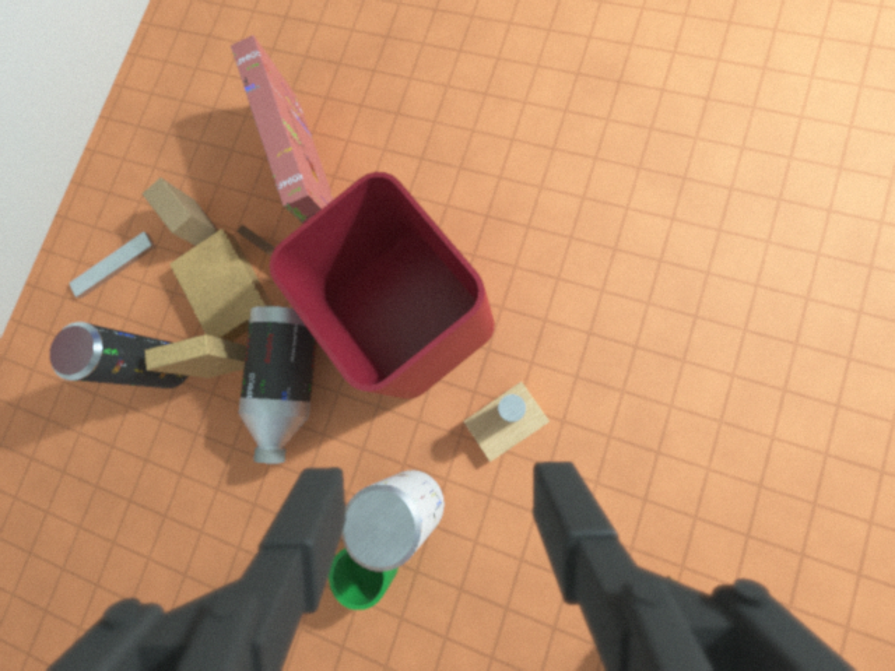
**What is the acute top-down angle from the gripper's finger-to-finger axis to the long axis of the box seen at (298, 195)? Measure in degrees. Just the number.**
71

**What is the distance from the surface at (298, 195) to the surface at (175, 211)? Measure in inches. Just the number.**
6.7

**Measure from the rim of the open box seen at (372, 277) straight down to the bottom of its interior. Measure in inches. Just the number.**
5.4

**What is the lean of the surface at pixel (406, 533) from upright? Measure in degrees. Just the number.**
90

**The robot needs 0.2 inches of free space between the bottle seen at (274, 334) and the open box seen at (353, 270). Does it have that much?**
Yep

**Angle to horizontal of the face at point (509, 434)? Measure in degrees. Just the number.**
0

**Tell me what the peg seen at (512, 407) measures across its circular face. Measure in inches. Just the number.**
0.9

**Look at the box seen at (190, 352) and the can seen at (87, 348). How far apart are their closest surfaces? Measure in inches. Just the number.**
0.6

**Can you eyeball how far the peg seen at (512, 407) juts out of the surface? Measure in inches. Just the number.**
2.3

